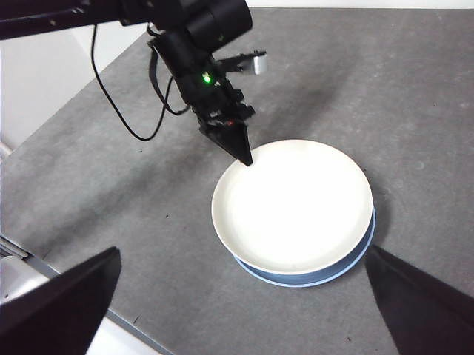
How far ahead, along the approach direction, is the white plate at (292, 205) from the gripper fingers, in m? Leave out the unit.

0.307

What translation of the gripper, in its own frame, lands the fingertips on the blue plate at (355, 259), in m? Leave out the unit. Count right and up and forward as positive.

[0.131, -0.159, 0.224]

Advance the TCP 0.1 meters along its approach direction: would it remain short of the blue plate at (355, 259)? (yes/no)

Yes.

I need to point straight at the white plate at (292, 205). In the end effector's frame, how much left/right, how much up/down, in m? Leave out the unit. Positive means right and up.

[0.068, -0.130]

